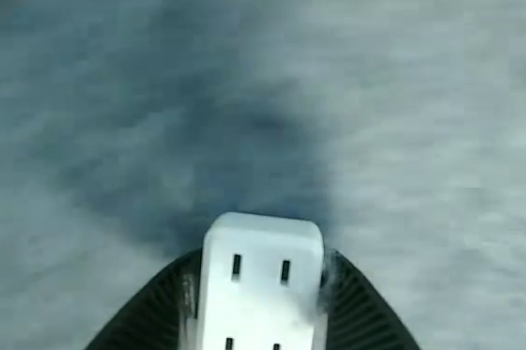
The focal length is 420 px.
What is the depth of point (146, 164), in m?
0.11
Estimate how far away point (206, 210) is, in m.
0.12
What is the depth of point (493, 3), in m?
0.10
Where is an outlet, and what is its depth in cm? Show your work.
Pixel: (261, 260)
Edges: (199, 307), (315, 320)
Apparent size = √((315 - 199)² + (320 - 307)²) = 117 px
True size ≈ 3.0 cm
Depth = focal length × true size / apparent size = 420 × 3.0 / 117 = 10.8 cm
